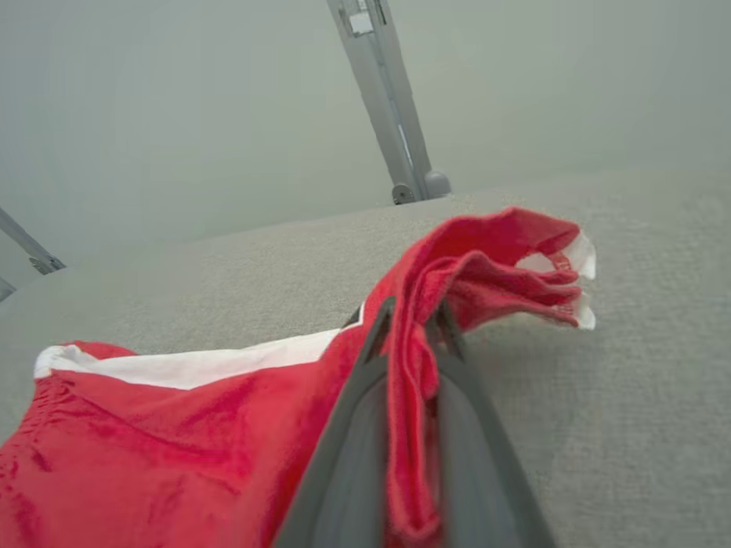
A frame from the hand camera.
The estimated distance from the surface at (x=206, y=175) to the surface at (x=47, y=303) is 14.7in.
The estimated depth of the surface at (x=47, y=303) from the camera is 18.3in.
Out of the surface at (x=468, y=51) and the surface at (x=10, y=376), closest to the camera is the surface at (x=10, y=376).
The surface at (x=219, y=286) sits 13.7in from the camera.
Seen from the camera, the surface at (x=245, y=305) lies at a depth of 12.1in.
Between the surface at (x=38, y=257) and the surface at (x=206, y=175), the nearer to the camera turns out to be the surface at (x=206, y=175).
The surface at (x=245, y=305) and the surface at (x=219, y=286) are 2.1in apart.
